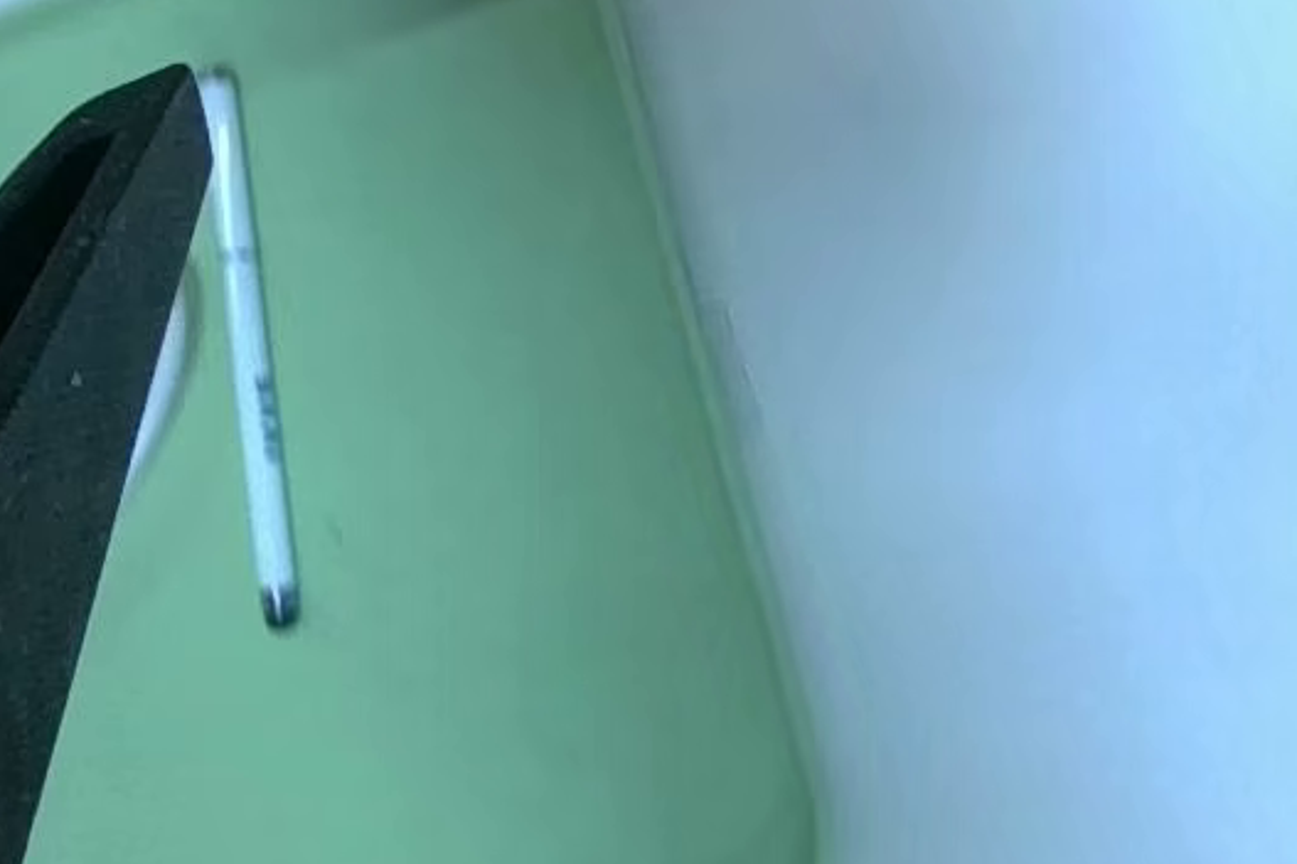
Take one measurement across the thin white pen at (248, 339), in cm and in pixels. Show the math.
Real size ≈ 13.9 cm
Opposite edges: (218, 70), (282, 628)
Apparent size = √((282 - 218)² + (628 - 70)²) = 562 px
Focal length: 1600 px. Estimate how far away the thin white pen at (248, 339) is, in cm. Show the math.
Depth = focal length · real size / apparent size = 1600 · 13.9 / 562 = 39.6 cm
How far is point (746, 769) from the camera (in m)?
0.352
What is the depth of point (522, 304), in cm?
37.6
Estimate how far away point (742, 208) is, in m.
0.361
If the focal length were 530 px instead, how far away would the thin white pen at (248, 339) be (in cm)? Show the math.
Depth = focal length · real size / apparent size = 530 · 13.9 / 562 = 13.1 cm
